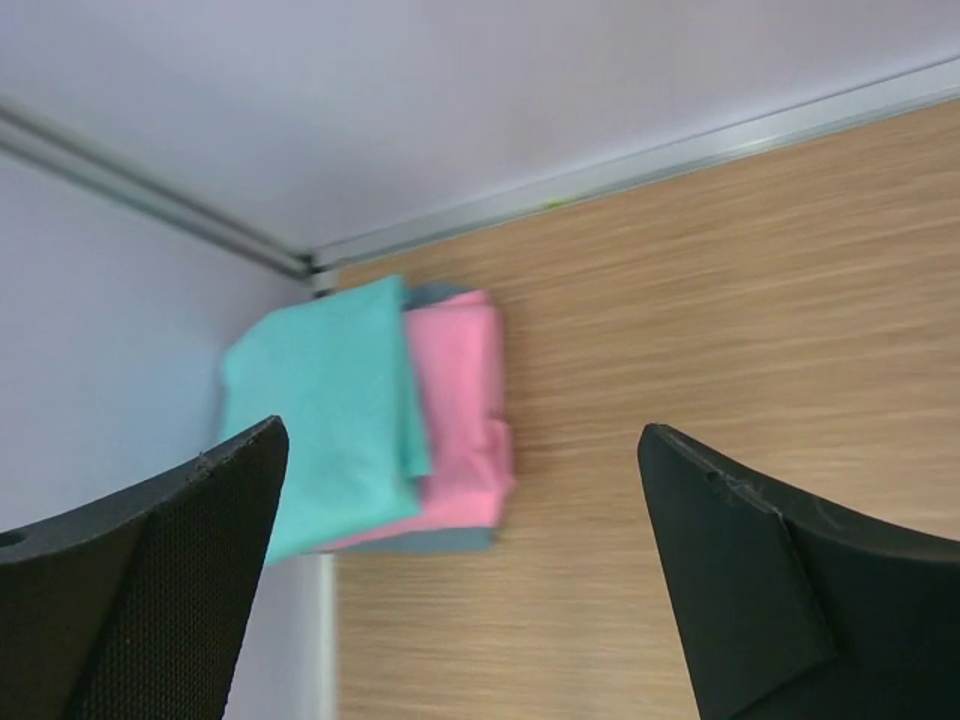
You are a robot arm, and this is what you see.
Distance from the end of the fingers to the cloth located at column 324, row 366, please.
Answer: Approx. 0.343 m.
